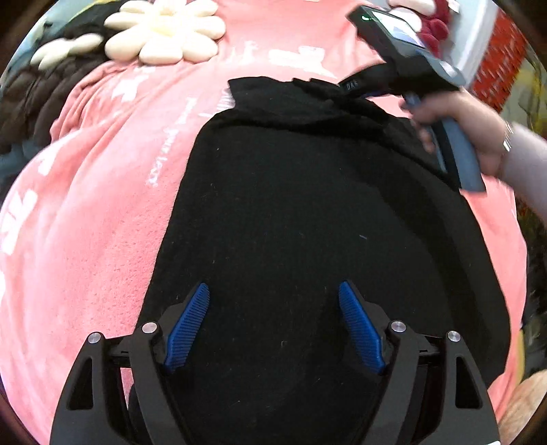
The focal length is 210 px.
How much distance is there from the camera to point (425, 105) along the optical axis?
13.4cm

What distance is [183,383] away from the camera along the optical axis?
0.276 ft

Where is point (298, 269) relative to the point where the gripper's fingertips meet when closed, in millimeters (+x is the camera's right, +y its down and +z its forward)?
(14, -11, -4)

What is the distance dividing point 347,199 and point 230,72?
0.457 metres

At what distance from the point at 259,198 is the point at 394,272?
4.34 inches

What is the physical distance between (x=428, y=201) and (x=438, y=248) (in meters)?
0.059

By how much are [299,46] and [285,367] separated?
93.8 centimetres

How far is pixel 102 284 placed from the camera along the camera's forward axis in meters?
0.113

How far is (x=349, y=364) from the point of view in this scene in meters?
0.098

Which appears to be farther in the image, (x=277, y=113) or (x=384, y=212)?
(x=277, y=113)

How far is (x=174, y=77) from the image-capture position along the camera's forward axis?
37.9cm

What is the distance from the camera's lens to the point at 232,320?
0.349ft

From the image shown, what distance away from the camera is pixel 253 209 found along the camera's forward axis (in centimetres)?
14.5

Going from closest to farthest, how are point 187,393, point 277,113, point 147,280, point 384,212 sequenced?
1. point 187,393
2. point 147,280
3. point 384,212
4. point 277,113

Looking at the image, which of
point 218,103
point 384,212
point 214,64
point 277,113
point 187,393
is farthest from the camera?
point 214,64

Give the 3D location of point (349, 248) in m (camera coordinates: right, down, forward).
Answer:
(0.051, 0.013, 0.139)

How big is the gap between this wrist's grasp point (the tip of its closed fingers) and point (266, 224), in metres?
0.039

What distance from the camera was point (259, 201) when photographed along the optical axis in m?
0.149

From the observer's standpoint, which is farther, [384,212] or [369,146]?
[369,146]

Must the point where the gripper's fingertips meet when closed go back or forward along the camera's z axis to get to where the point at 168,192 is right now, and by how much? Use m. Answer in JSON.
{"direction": "forward", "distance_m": 0.028}

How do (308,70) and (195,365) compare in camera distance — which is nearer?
(195,365)

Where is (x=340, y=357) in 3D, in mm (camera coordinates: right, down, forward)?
(37, 72, 100)

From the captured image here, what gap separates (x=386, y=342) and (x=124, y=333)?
0.481ft

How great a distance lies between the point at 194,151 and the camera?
0.555 feet

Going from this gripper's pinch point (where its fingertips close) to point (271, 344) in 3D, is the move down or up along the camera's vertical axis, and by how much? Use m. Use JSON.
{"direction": "down", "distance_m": 0.027}

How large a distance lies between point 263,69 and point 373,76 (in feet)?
1.457

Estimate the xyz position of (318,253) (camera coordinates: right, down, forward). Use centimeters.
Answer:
(2.7, 1.5, 13.4)
